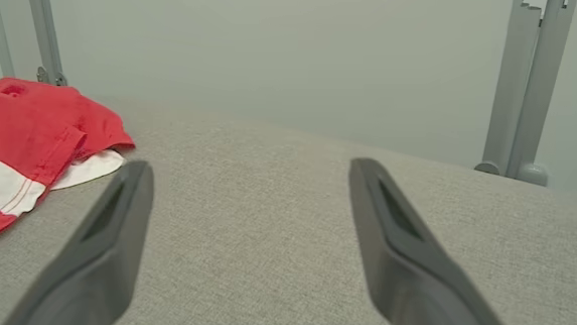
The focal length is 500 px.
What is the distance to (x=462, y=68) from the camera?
743mm

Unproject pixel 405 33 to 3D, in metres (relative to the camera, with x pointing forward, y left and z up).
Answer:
(0.759, -0.174, 0.193)

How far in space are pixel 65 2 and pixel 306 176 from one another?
35.26 inches

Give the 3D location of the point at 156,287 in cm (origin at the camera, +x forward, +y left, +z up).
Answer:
(32.1, 8.5, -8.1)

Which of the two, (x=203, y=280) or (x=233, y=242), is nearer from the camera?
(x=203, y=280)

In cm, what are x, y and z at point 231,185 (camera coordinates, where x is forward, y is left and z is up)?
(43.5, 5.0, -2.0)

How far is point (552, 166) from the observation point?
0.756 m

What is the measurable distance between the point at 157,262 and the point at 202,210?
6.8 cm

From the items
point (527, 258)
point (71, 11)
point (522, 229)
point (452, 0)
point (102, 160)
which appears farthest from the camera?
point (71, 11)

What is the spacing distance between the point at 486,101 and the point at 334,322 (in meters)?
0.550

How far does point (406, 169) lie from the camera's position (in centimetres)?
48.5

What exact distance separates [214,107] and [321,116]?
230mm

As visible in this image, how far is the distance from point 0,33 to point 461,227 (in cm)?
106.4

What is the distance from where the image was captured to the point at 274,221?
384 millimetres

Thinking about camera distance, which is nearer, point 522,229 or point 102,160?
point 522,229

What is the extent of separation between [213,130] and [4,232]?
24.4 cm

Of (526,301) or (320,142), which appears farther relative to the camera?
(320,142)

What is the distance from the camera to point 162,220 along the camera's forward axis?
0.384 metres

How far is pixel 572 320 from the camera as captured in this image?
1.006 feet

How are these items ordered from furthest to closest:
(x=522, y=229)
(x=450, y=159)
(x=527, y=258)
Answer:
(x=450, y=159), (x=522, y=229), (x=527, y=258)

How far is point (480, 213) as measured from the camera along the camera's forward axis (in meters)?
0.409

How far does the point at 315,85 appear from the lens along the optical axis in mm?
866

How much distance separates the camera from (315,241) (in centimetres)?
36.4
